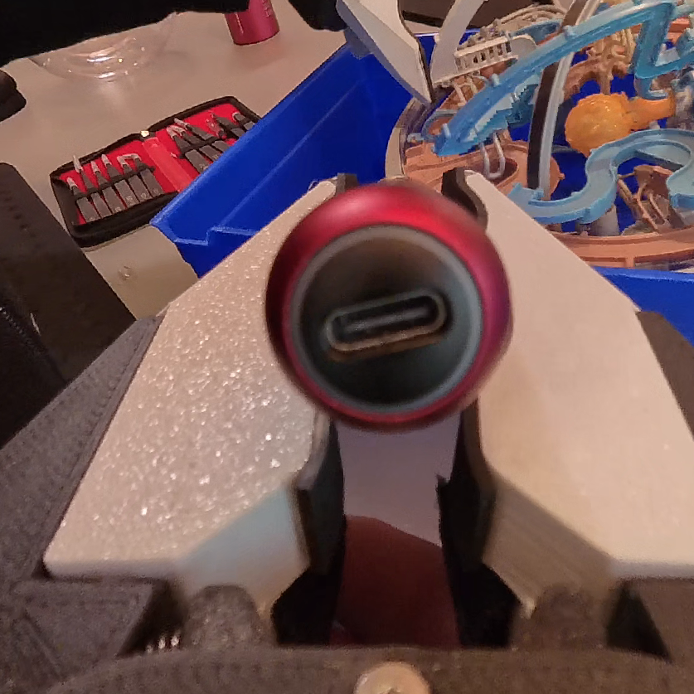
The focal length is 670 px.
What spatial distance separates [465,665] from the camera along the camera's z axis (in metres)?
0.06

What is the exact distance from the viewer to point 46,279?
1.504 feet

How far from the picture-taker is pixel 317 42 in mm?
739

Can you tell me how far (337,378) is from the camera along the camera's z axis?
0.07 metres

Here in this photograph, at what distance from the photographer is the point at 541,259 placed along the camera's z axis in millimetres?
101

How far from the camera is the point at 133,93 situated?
0.76 meters

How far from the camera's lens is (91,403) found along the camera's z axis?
0.275 feet

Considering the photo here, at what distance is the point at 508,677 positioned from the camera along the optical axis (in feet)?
0.18
